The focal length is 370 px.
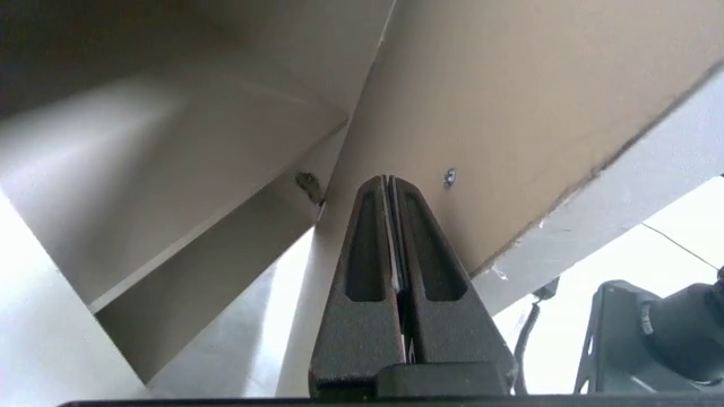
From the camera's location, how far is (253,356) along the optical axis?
0.71 m

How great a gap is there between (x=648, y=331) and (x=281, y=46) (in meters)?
0.57

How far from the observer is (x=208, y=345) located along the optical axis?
68.9 cm

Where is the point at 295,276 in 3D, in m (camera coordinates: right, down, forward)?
(-0.145, 0.150, 0.826)

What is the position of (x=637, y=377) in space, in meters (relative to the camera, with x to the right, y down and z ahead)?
(0.271, 0.164, 0.356)

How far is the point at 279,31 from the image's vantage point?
512 mm

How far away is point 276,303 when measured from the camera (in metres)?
0.78

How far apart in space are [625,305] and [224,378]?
0.64 meters

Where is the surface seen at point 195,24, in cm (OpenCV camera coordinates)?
(-24.1, -26.9, 53.0)

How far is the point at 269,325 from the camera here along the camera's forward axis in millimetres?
752

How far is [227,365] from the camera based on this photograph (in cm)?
68.1

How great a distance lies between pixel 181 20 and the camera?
525mm

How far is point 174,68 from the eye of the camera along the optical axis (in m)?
0.47

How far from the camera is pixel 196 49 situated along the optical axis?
0.50 meters
